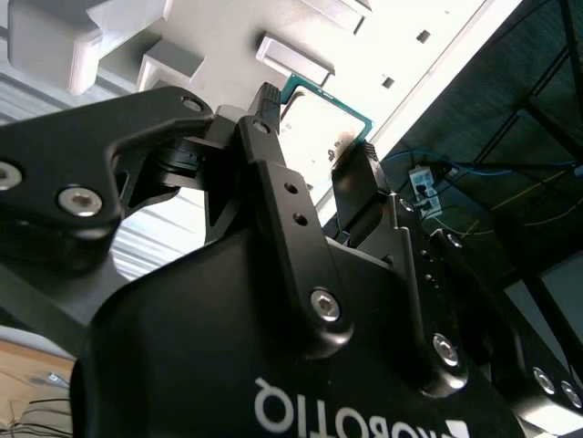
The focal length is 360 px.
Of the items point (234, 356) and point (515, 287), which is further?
point (515, 287)

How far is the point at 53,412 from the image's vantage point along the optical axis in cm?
102.3

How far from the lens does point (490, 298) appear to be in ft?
0.35

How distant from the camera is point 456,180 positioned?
4.172 ft

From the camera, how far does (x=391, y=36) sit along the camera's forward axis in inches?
10.30

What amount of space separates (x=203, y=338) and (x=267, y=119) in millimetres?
86

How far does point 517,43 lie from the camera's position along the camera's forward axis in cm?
99.7

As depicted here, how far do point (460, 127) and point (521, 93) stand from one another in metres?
0.19

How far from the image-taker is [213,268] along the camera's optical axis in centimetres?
7.4

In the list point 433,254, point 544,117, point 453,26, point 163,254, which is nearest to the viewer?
point 433,254

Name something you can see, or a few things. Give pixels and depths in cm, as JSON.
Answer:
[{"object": "cpu", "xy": [314, 128], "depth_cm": 15.7}]

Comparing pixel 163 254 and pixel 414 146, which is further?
pixel 414 146

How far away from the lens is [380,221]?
0.13m

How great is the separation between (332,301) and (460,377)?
0.03 metres

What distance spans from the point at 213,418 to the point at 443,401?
5.0cm

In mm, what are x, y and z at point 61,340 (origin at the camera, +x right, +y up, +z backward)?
(-41, -22, -64)

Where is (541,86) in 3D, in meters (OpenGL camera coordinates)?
(0.755, 0.393, -1.068)

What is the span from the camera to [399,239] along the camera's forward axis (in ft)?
0.36
